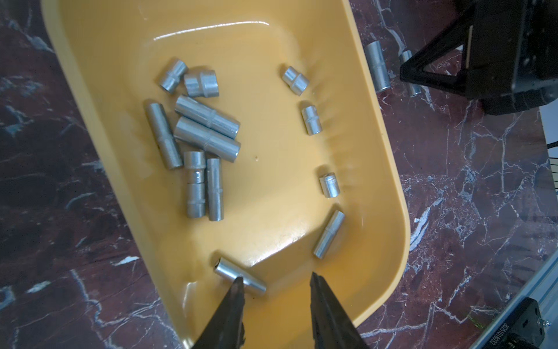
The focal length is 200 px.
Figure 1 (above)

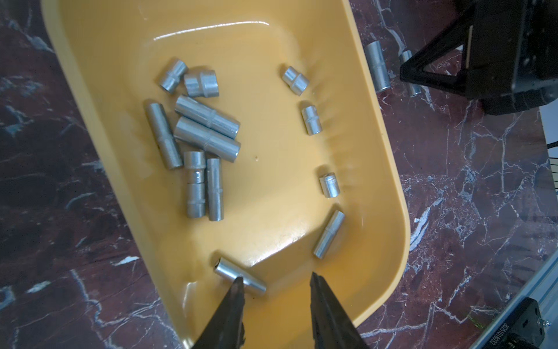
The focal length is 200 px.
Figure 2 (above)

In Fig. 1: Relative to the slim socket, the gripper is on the right.
